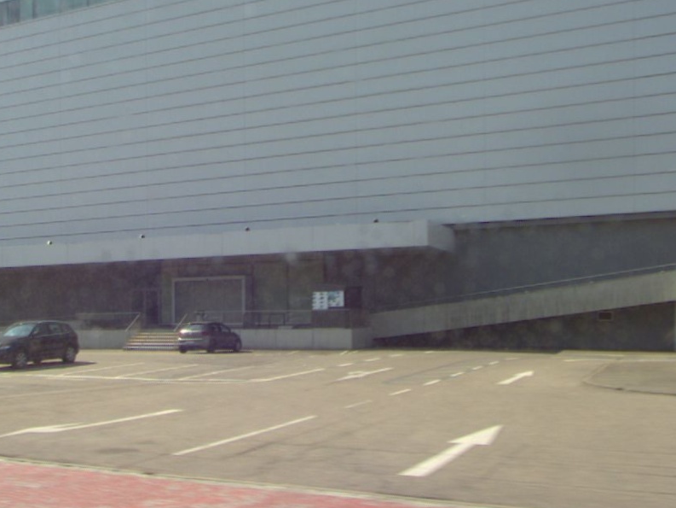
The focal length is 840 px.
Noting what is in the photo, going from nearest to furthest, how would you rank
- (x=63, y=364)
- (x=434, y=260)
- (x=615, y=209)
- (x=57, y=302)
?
(x=63, y=364) → (x=615, y=209) → (x=434, y=260) → (x=57, y=302)

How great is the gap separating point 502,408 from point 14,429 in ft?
28.9

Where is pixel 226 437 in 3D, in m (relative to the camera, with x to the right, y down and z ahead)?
(-1.54, 2.41, 11.24)

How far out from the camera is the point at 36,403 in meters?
15.7

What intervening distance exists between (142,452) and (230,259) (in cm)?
3917

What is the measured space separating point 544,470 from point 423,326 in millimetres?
33180

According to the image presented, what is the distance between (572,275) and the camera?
42305 mm

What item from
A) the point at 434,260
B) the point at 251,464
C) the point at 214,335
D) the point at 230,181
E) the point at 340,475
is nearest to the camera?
the point at 340,475

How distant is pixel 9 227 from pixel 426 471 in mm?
50885

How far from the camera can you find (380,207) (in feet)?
148

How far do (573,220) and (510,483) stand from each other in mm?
34965

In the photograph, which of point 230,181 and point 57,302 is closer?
point 230,181

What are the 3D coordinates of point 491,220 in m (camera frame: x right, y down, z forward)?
(7.40, -1.52, 43.17)

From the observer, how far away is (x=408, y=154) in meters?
44.9

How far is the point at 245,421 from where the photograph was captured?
13189 millimetres

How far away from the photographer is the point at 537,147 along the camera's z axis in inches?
1678

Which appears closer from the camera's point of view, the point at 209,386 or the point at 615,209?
the point at 209,386

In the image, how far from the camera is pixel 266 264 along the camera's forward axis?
48024mm

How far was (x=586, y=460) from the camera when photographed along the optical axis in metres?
9.97

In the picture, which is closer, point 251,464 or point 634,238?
point 251,464

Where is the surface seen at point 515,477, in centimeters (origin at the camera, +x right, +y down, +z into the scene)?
(178, 219, 868)

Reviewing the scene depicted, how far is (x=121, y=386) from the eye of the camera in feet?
67.5

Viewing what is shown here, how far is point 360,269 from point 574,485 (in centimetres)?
3763
